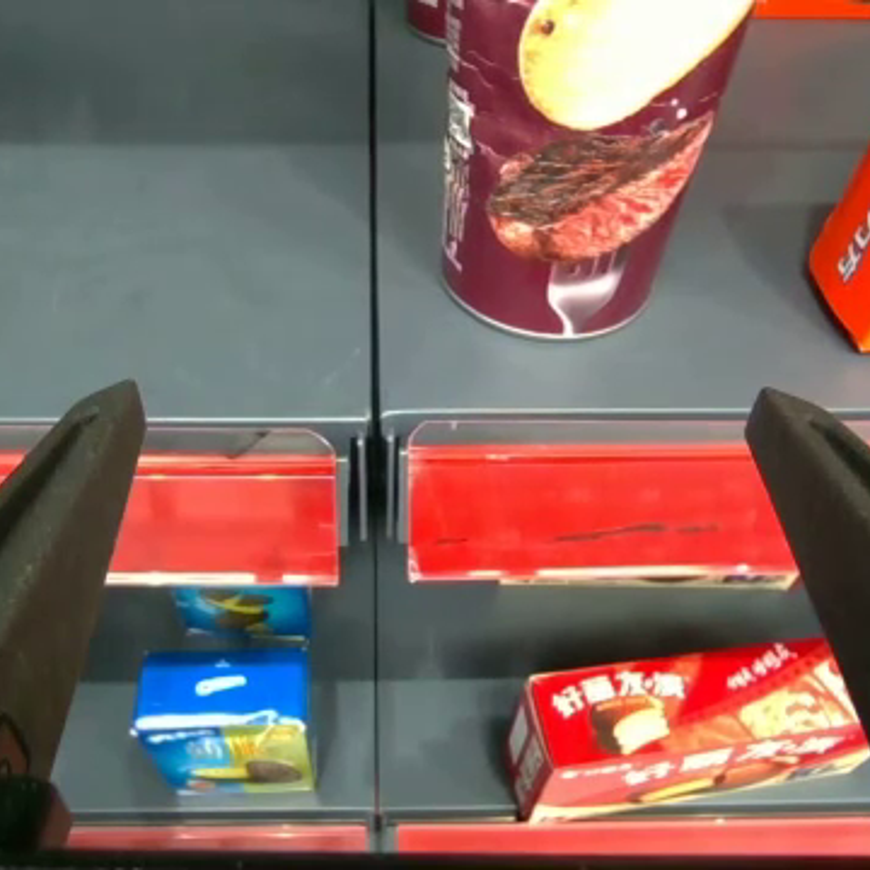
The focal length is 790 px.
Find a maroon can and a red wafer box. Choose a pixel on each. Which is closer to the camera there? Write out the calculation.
Maroon can: at (588, 76), depth ≈ 17.4 cm
Red wafer box: at (692, 726), depth ≈ 46.0 cm
Depths: 17.4 < 46.0
Closer to the camera: maroon can
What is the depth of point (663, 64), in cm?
17.1
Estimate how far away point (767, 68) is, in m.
0.333
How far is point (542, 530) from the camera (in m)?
0.219
